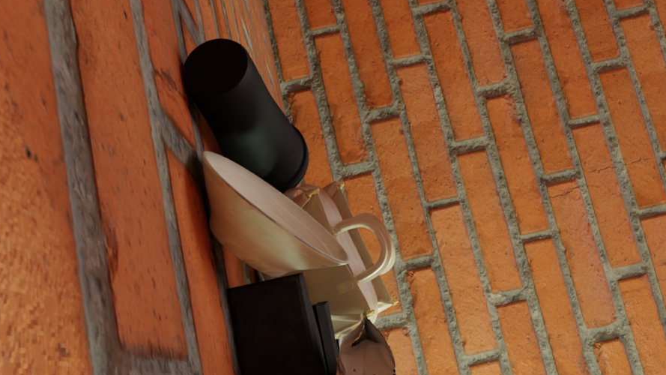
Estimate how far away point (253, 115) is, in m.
0.739
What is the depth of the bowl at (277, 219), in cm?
67.8
